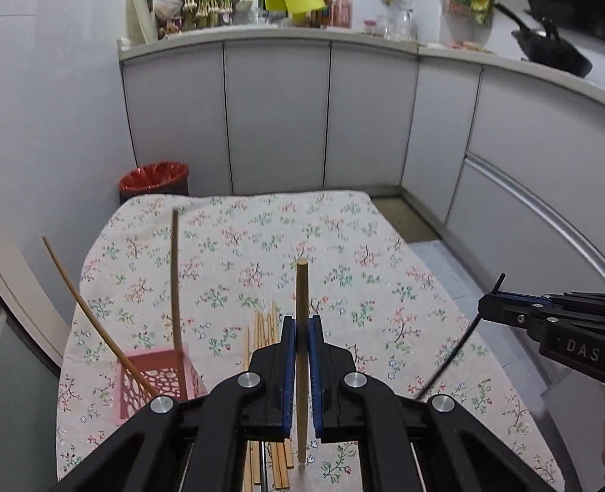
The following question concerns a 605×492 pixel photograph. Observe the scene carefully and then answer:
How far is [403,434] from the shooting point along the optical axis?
0.054m

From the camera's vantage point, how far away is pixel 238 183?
3.712ft

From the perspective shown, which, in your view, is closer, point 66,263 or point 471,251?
point 66,263

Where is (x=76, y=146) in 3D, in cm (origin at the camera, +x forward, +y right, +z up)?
(52.7, -59.5, 27.0)

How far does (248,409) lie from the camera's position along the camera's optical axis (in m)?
0.070

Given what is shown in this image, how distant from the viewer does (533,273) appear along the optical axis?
59.7 centimetres

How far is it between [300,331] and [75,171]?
75.6cm

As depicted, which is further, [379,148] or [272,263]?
[379,148]

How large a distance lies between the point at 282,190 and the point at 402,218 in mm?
546

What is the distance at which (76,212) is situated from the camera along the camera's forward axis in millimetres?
540

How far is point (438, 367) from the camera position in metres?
0.308

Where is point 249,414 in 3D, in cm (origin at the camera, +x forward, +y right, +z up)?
(6.7, -1.5, -4.7)

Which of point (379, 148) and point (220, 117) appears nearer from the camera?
point (220, 117)

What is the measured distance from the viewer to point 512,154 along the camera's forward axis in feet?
2.035

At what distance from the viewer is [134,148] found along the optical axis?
92.7 centimetres

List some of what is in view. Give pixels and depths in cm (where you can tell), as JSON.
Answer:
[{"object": "floral tablecloth", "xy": [353, 239], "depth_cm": 52.9}, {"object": "red-lined bin", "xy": [154, 180]}, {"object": "pink perforated basket", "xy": [158, 377], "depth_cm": 23.7}, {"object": "wooden chopstick", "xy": [302, 293]}]

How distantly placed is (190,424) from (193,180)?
1.140m

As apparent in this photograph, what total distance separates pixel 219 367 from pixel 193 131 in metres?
0.927
